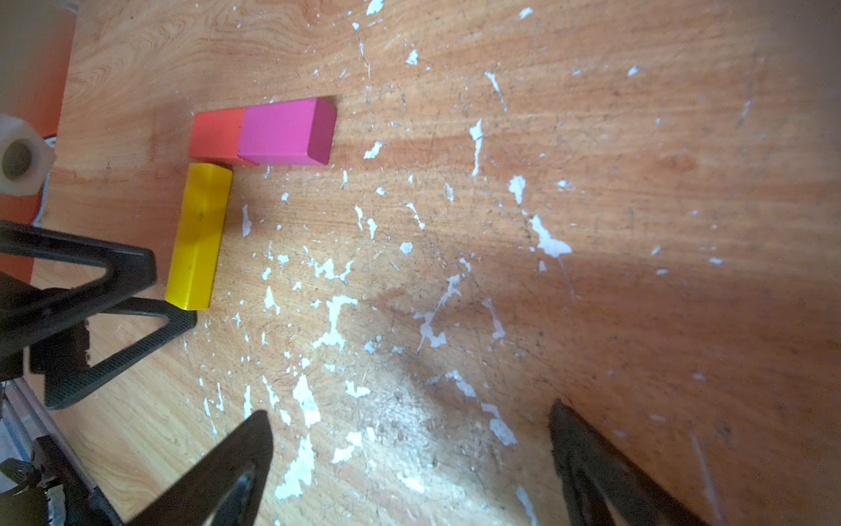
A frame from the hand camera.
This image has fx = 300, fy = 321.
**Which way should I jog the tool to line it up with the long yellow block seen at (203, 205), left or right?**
left

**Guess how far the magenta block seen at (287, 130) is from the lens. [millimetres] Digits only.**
159

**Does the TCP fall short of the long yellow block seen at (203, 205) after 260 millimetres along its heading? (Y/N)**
N

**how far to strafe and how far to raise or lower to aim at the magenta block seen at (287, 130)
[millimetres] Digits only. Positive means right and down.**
-68, -74

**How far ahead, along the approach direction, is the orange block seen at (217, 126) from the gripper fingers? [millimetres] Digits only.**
146

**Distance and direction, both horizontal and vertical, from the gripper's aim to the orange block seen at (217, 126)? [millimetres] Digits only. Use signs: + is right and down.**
-130, -73

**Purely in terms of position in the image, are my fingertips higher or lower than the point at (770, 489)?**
higher

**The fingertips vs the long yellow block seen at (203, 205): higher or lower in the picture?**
lower

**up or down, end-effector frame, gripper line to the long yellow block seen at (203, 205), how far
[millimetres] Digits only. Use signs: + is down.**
-30

